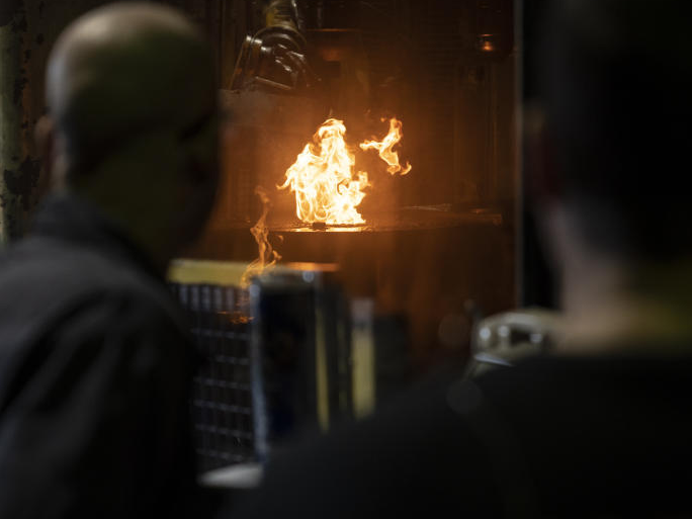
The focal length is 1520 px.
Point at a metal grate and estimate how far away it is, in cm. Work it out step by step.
Location: (221, 372)
Opposite edges: (214, 285), (227, 463)
Size in the image = √((227 - 214)² + (463 - 285)²) = 178 px
Physical size ≈ 34.0 cm
Distance from the camera = focal length · physical size / size in the image = 1520 · 34.0 / 178 = 290.3 cm
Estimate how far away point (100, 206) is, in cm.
257.1
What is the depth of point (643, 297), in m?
1.84
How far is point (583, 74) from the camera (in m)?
1.83
